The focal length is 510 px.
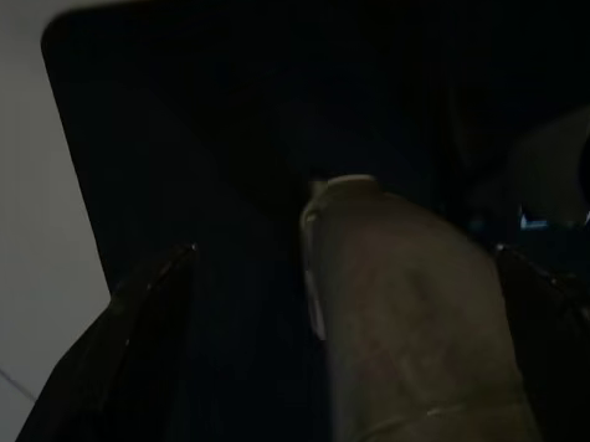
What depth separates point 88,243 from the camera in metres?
0.591

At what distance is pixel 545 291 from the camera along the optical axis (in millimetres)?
87

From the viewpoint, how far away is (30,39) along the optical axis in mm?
564

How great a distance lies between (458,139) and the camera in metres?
0.593

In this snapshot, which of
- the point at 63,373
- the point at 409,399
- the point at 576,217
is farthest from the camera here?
the point at 576,217

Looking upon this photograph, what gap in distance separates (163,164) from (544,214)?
0.407m

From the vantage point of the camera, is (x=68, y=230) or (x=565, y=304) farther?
(x=68, y=230)

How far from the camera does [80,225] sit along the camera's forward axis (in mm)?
589

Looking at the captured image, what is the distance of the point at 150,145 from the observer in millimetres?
583

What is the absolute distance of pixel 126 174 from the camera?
0.584 m

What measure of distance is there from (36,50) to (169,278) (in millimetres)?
582

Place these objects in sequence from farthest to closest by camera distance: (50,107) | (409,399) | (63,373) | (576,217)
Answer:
(50,107) → (576,217) → (409,399) → (63,373)

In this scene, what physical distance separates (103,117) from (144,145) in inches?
2.20

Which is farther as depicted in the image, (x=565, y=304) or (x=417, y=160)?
(x=417, y=160)

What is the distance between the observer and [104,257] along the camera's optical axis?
1.945 feet

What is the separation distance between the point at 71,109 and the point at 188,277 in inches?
21.36

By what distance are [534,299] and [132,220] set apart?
0.551 metres

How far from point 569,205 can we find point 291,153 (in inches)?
12.75

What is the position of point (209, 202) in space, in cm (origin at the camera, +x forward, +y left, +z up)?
(59.2, 10.0, 2.2)

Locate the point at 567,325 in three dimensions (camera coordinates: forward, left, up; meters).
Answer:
(0.080, -0.044, -0.017)

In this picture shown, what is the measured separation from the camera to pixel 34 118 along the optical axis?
575 millimetres

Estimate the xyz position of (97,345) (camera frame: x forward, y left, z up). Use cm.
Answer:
(7.6, 2.9, -1.9)

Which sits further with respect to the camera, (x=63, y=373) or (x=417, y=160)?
(x=417, y=160)
